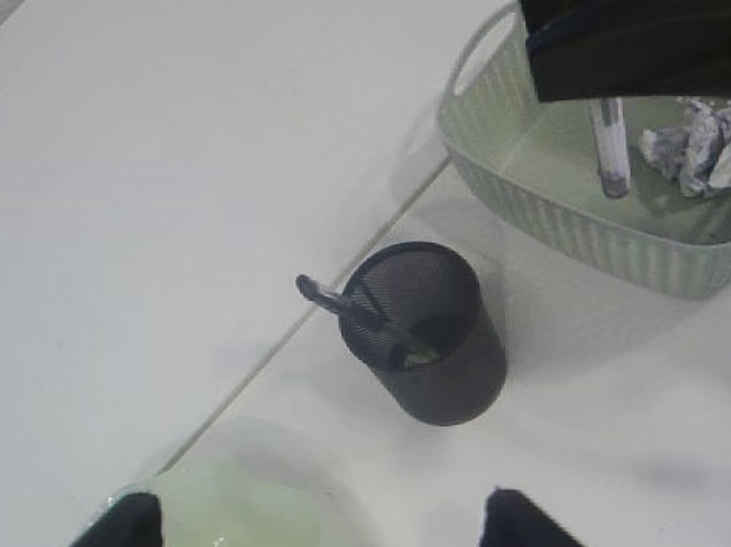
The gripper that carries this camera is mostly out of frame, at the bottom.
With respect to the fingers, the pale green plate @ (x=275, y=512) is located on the left.
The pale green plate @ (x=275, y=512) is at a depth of 48.4 cm.
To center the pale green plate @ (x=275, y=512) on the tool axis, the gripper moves 2.3 cm to the left and 20.0 cm down.
